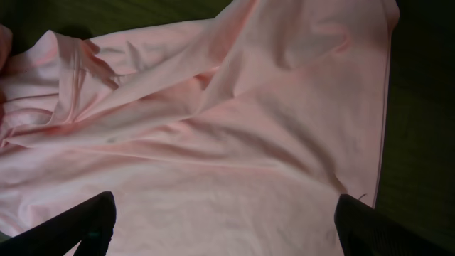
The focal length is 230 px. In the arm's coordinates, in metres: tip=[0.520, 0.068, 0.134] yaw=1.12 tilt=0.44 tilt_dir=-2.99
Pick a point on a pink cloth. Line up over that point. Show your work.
Pink cloth: pixel (210, 117)
Where the gripper would land: (262, 152)
Offset right in the image ≈ -0.054 m
Offset up in the image ≈ 0.034 m
Image right, in the arm's axes = (cos(yaw), sin(yaw)) = (cos(1.12), sin(1.12)) = (0.436, 0.900)
Image up, in the arm's axes = (-sin(yaw), cos(yaw)) = (-0.900, 0.436)
Move = offset right * image right + offset up * image up = -0.054 * (0.436, 0.900) + 0.034 * (-0.900, 0.436) = (-0.054, -0.034) m
Goal = tip + move = (0.520, 0.068) + (-0.054, -0.034) = (0.466, 0.034) m
Distance to move = sqrt((-0.054)^2 + (-0.034)^2) = 0.064 m
Lined up before moving (within 0.02 m)? 0.064 >= 0.02, so no
